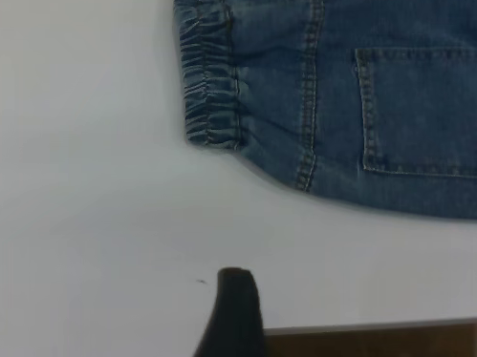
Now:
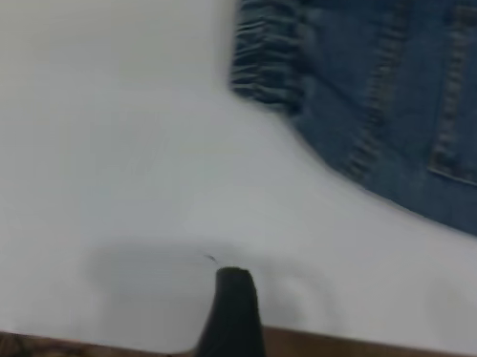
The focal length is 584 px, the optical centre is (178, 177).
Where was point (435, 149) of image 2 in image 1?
[366, 153]
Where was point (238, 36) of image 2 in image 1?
[186, 97]
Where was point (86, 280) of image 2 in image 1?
[98, 318]
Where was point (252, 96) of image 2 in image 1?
[206, 141]
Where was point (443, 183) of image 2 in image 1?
[381, 180]
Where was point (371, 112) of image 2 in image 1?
[307, 135]
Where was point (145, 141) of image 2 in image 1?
[132, 198]
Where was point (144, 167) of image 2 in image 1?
[134, 218]
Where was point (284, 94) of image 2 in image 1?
[232, 133]
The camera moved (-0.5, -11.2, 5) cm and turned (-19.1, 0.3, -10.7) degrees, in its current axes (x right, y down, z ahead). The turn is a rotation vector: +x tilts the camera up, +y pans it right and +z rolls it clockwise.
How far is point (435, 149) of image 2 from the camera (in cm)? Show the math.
Same point in image 1: (366, 153)
Lens distortion: small
Without the rotation = (366, 153) rotated by (19.1, -0.3, 10.7) degrees = (394, -12)
Disparity in y = -12 - 149 = -161 px
Pixels from centre = -12 - 177 = -189 px
Depth = (focal length · move down - pixels from centre · move ahead) / disparity = (584 · (-11.2) - (-189) · 5) / (-161) = (-6540.8 - (-945)) / (-161) = -5595.8 / (-161) = 34.8 cm
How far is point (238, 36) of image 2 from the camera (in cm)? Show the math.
Same point in image 1: (186, 97)
Lens distortion: small
Without the rotation = (186, 97) rotated by (19.1, -0.3, 10.7) degrees = (220, -115)
Disparity in y = -115 - 36 = -151 px
Pixels from centre = -115 - 177 = -292 px
Depth = (focal length · move down - pixels from centre · move ahead) / disparity = (584 · (-11.2) - (-292) · 5) / (-151) = (-6540.8 - (-1460)) / (-151) = -5080.8 / (-151) = 33.6 cm
